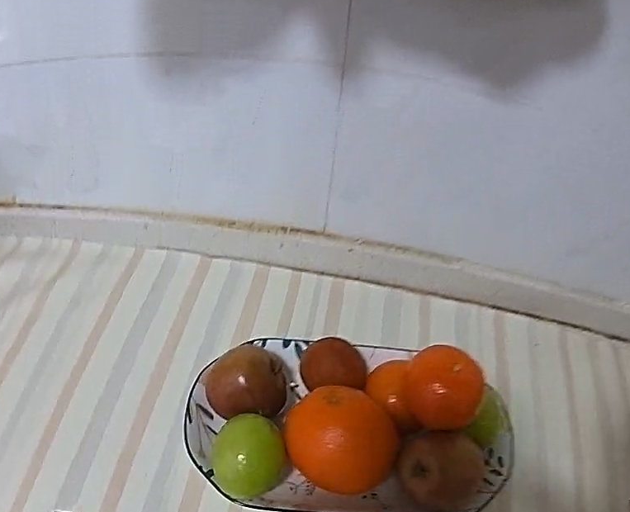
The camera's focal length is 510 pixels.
Which is the more distant of the surface at column 253, row 94 and the surface at column 268, row 415?
the surface at column 253, row 94
In the actual world, the surface at column 581, row 253 is how far from the surface at column 182, row 195? I need it in centimetres.
43.4 cm
Can you tell how far the surface at column 343, row 78 is from the camera? I need it in centimetres.
42.2 cm
Give me the direct distance from the surface at column 268, row 415 to the surface at column 253, row 94. I need it in centimetres.
28.0 cm
Verify: the surface at column 182, row 195 has smaller depth from the camera than the surface at column 111, row 17. True or false?
false
In terms of distance from the camera, does the surface at column 581, row 253 exceed the surface at column 191, row 466? True or false?
true
